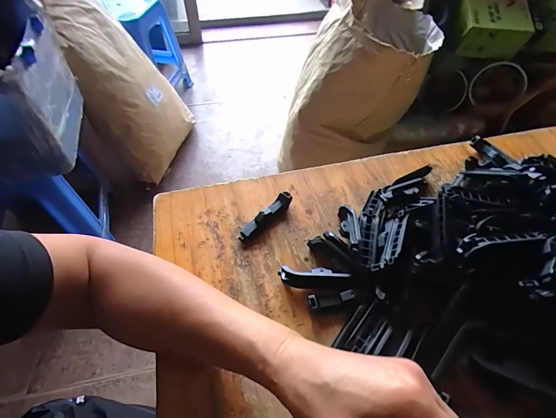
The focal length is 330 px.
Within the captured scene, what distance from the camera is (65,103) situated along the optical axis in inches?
31.37

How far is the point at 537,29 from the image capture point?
1073mm

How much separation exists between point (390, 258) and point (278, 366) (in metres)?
0.15

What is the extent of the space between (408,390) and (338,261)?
0.17 m

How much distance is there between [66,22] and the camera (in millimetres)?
873

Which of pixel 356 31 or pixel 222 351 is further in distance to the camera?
pixel 356 31

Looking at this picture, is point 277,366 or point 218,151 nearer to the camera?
point 277,366

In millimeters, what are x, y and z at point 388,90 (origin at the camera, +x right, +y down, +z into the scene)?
(293, -313, 885)

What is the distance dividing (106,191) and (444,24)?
1.29 meters

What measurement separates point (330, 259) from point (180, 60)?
1.45 metres

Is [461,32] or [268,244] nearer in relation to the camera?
[268,244]

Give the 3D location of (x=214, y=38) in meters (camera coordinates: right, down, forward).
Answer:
(-0.359, -0.960, 1.878)

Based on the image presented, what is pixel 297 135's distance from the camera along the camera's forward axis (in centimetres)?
109.1

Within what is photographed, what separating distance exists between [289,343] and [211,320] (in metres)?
0.06

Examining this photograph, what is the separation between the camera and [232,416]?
0.26 m

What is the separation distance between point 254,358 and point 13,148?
738 millimetres

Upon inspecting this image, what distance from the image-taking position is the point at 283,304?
0.32m

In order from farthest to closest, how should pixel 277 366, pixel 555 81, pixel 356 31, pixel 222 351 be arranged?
pixel 555 81 > pixel 356 31 > pixel 222 351 > pixel 277 366

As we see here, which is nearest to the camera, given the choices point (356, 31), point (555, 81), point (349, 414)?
point (349, 414)

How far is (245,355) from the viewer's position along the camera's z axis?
0.21 m

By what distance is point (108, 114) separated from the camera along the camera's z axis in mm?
1047

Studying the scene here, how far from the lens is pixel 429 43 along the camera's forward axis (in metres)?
0.95

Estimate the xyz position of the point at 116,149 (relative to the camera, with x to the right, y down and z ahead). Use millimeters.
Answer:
(-550, -204, 1137)
